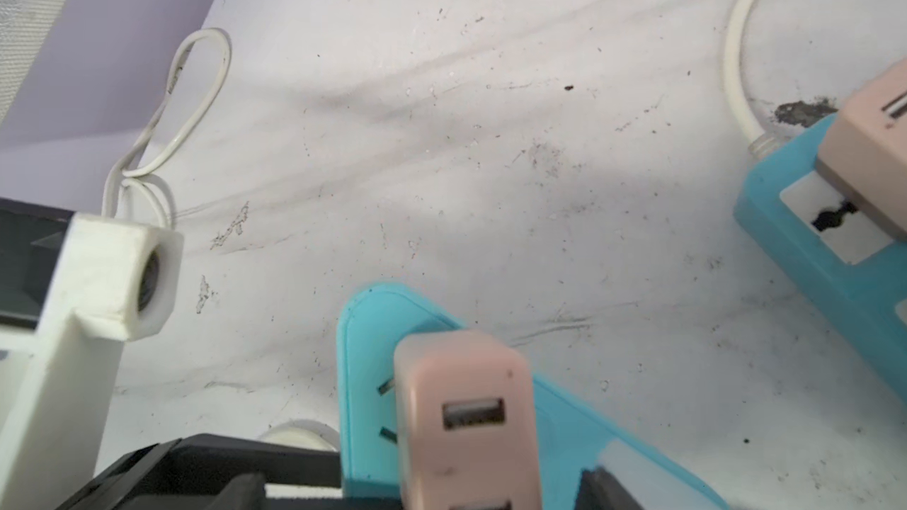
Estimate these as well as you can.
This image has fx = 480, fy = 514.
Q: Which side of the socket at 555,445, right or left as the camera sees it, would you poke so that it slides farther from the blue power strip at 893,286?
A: right
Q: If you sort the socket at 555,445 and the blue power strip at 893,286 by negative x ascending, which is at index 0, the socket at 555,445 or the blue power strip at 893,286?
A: the blue power strip
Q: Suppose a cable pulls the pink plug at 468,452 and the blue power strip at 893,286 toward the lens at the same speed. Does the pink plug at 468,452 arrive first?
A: yes
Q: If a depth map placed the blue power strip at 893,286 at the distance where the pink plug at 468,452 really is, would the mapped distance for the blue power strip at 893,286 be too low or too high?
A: too low
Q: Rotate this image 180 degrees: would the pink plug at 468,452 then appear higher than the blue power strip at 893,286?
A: yes
